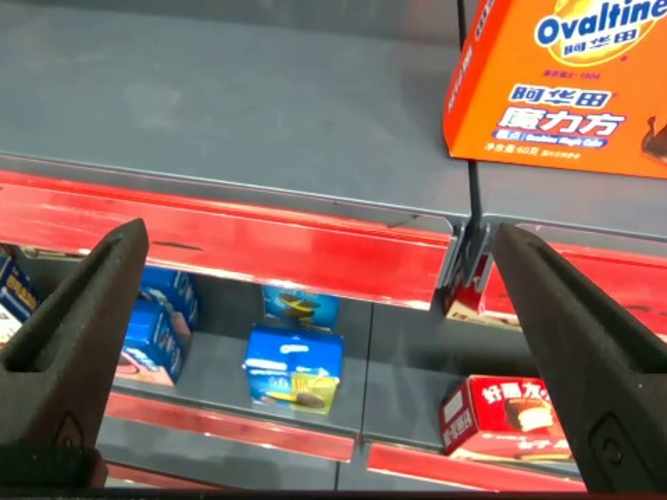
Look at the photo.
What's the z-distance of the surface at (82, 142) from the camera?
roughly 23.0 centimetres

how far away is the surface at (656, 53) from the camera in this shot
roughly 18.2 centimetres

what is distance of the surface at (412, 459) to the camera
roughly 56.8 centimetres

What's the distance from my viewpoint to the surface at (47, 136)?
roughly 23.0 centimetres

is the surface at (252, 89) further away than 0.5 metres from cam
no

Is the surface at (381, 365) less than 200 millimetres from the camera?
no

